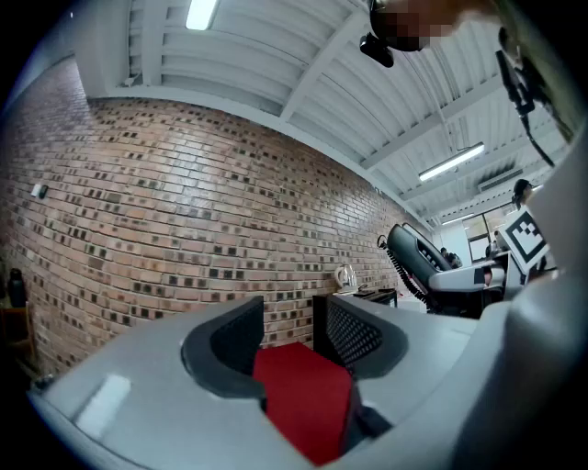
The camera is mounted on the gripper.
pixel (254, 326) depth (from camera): 75 mm
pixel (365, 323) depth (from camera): 55 mm
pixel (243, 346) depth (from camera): 63 mm
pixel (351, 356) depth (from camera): 60 mm
